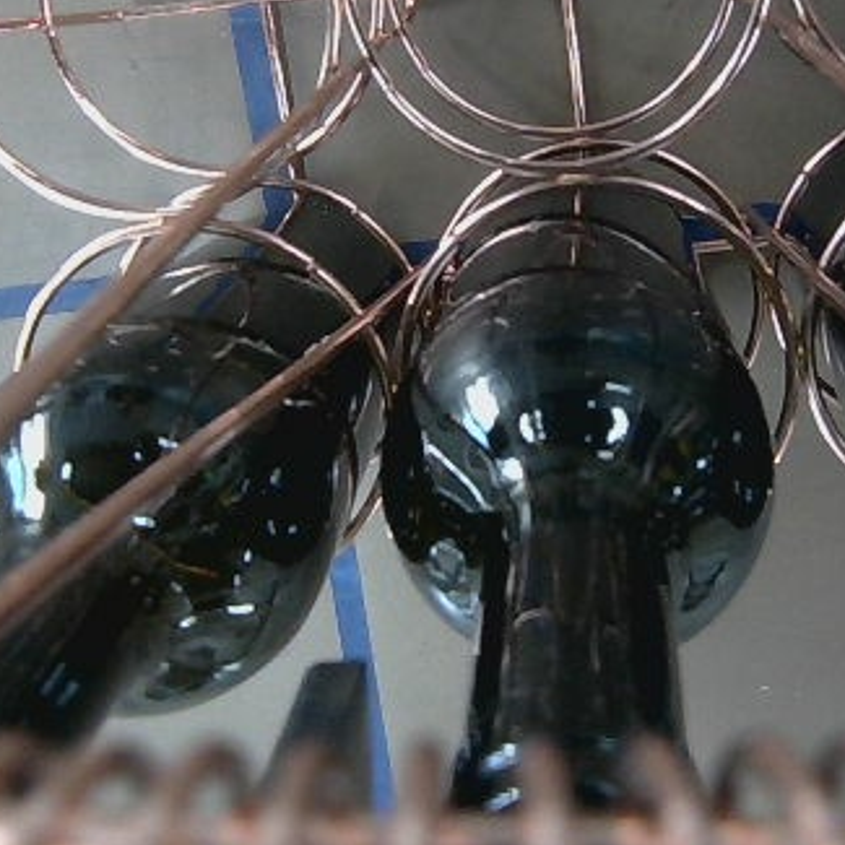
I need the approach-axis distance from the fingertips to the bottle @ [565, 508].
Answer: 1.5 cm
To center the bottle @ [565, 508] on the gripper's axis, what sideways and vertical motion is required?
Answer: left 0.7 cm / up 2.3 cm
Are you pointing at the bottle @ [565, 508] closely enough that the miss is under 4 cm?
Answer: yes
